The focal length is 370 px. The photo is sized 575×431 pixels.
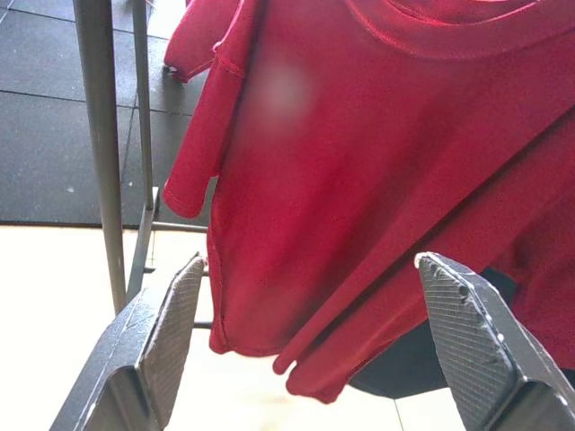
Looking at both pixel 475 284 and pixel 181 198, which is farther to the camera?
pixel 181 198

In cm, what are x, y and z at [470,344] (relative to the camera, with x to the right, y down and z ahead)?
(4.1, 3.0, 8.2)

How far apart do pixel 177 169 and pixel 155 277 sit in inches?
14.17

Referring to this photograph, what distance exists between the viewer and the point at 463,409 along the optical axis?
0.273 feet

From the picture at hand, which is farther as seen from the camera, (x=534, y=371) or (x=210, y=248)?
(x=210, y=248)

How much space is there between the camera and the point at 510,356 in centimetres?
6.9

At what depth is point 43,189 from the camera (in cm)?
89.5

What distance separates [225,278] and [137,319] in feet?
1.645

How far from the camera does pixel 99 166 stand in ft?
1.062

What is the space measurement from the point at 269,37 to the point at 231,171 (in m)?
0.163

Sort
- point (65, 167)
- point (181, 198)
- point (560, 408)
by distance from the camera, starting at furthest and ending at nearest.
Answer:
1. point (65, 167)
2. point (181, 198)
3. point (560, 408)

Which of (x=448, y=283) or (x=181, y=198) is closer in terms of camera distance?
(x=448, y=283)

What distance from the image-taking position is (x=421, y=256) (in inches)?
4.60

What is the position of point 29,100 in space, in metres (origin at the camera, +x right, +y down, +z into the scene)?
(-0.722, -0.319, 1.009)

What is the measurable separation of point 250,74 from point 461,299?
1.007 feet

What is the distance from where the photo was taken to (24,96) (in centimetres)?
101.1

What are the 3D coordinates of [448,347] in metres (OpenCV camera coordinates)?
(0.041, 0.035, 0.094)

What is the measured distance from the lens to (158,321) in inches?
3.04

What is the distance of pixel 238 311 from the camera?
0.578 meters

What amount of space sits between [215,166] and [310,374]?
13.06 inches

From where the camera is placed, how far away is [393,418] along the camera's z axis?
80.9cm

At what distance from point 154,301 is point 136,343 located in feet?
0.041

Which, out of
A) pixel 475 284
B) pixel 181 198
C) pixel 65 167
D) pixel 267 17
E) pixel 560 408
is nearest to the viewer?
pixel 560 408
